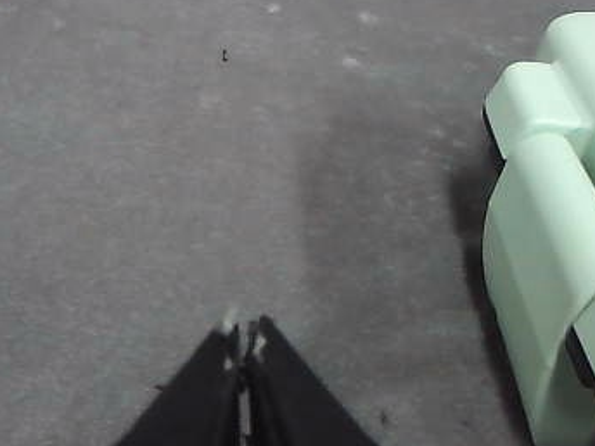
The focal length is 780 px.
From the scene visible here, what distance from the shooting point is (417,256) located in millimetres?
331

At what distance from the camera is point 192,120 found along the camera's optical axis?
392 mm

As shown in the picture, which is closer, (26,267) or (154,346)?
(154,346)

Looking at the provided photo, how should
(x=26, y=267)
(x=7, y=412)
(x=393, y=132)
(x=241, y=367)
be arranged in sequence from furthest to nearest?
(x=393, y=132), (x=26, y=267), (x=7, y=412), (x=241, y=367)

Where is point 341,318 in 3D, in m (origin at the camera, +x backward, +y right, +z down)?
(-0.296, 0.016, 0.035)

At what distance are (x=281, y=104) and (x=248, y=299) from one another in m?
0.150

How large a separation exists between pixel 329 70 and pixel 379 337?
21.1 cm

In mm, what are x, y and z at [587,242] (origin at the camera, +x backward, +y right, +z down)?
(-228, 81, 5)

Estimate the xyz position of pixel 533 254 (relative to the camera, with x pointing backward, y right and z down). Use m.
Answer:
(-0.251, 0.073, 0.010)

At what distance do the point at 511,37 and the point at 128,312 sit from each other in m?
0.355

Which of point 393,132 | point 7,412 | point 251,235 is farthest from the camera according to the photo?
point 393,132

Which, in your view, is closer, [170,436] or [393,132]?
[170,436]

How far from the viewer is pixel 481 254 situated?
13.30 inches

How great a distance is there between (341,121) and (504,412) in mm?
185

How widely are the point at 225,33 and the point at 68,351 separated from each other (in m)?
0.268

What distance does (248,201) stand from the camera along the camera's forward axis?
344mm

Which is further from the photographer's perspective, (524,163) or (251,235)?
(251,235)

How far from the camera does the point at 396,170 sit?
0.380m

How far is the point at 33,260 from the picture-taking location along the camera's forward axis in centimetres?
29.6

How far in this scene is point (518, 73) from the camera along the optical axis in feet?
0.971

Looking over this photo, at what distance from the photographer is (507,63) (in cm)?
49.4

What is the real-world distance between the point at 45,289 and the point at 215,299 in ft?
0.204

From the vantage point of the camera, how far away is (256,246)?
321mm
